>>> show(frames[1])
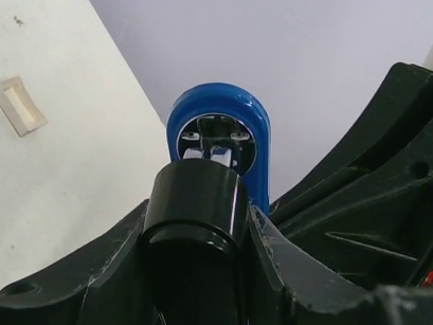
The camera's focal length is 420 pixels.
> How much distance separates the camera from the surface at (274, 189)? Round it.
Around 0.75 metres.
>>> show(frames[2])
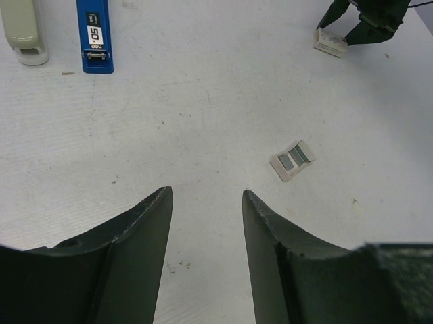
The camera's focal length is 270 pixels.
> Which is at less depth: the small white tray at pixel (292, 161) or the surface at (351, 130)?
The small white tray at pixel (292, 161), I think.
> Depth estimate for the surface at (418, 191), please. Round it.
The depth is 0.38 metres.
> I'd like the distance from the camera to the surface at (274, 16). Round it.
The depth is 0.42 metres.
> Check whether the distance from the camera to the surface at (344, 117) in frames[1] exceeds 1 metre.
no
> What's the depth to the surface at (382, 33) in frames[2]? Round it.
It's 0.37 metres away.
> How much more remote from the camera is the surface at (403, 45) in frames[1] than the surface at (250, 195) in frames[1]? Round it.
I'd say 0.46 metres.
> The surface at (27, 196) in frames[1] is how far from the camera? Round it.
Estimated at 0.37 metres.
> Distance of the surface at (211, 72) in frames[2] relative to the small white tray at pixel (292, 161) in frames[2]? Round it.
I get 0.15 metres.
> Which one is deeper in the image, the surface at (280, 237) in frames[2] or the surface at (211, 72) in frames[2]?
Looks like the surface at (211, 72) in frames[2].
